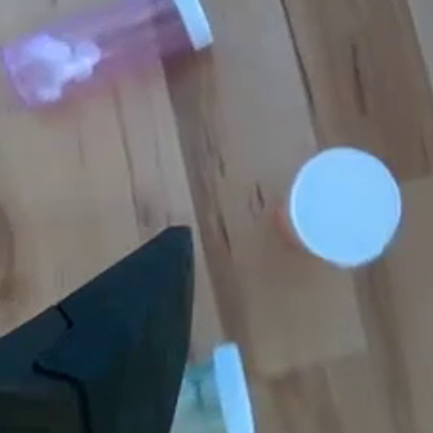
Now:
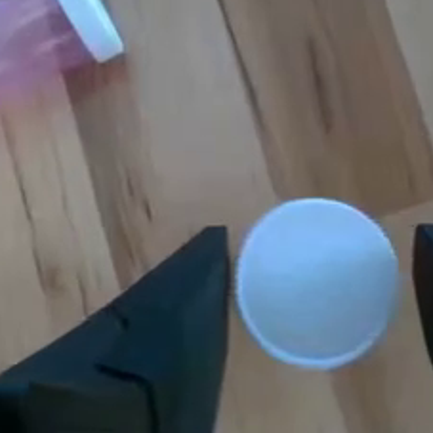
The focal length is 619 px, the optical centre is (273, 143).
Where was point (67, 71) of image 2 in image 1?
[165, 55]
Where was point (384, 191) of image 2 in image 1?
[404, 164]
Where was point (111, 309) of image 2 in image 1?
on the gripper
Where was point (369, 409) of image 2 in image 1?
[384, 330]
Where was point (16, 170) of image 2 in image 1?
[121, 129]
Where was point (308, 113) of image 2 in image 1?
[348, 100]
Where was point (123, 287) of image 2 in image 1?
[200, 224]
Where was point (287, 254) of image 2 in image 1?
[352, 182]
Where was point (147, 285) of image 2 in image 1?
on the gripper
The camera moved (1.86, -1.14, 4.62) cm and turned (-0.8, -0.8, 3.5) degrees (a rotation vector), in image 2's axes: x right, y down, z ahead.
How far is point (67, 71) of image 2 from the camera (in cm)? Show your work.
In image 1: (165, 55)
Lens distortion: small
Corrected for the turn = (165, 55) rotated by (0.8, 0.8, -3.5) degrees = (168, 53)
Disparity in x = 168 - 67 = 101 px
Pixels from centre = 168 - 273 = -105 px
Depth = (focal length * move right - pixels from centre * move ahead) / disparity = (619 * 1.86 - (-105) * 4.62) / 101 = (1151.34 - (-485.1)) / 101 = 1636.44 / 101 = 16.2 cm
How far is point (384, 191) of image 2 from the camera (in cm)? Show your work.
In image 1: (404, 164)
Lens distortion: small
Corrected for the turn = (404, 164) rotated by (0.8, 0.8, -3.5) degrees = (414, 147)
Disparity in y = 147 - 191 = -44 px
Pixels from centre = 147 - 143 = 4 px
Depth = (focal length * move down - pixels from centre * move ahead) / disparity = (619 * (-1.14) - 4 * 4.62) / (-44) = (-705.66 - 18.48) / (-44) = -724.14 / (-44) = 16.5 cm
